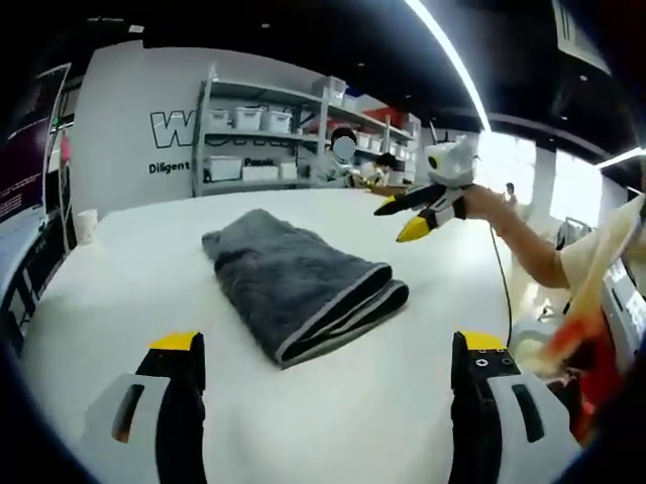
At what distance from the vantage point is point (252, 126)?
1.905 metres

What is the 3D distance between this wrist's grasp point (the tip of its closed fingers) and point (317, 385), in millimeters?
74

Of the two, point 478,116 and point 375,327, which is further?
point 478,116

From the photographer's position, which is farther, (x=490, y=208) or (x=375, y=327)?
(x=490, y=208)

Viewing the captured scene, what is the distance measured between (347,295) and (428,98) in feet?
15.853

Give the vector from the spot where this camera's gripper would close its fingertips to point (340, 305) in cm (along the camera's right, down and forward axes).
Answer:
(1.6, 1.4, 8.5)

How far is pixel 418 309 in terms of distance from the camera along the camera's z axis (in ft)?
0.849

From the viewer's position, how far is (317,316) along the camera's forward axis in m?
0.193

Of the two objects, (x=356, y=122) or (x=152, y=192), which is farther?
(x=356, y=122)

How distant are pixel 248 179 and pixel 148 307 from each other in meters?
2.341

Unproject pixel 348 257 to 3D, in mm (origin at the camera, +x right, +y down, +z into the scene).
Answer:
(31, 23, 304)

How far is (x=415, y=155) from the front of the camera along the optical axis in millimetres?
4392

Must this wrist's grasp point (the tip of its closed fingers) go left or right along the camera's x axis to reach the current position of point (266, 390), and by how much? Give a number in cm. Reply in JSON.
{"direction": "left", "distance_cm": 4.6}

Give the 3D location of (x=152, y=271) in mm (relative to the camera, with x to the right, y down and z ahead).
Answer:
(-289, 50, 265)

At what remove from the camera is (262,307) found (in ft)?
0.681

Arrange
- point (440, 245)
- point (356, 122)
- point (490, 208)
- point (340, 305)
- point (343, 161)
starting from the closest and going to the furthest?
point (340, 305) → point (490, 208) → point (440, 245) → point (343, 161) → point (356, 122)

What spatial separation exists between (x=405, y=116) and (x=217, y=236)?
5.336 meters

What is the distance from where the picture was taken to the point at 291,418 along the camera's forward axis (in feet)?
0.377

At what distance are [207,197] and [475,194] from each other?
105.0 centimetres

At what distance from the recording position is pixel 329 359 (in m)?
0.178

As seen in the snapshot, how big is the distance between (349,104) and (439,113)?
2.866 metres

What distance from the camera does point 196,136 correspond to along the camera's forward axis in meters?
1.972

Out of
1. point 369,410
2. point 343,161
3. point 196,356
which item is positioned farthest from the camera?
point 343,161

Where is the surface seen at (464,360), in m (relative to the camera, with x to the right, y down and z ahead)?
(0.060, 0.052, 0.069)

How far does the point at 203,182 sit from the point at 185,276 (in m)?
2.197

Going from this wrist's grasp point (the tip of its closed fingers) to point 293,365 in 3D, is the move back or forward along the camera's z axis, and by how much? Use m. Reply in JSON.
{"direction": "forward", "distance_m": 0.042}

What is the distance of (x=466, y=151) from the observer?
0.258 m
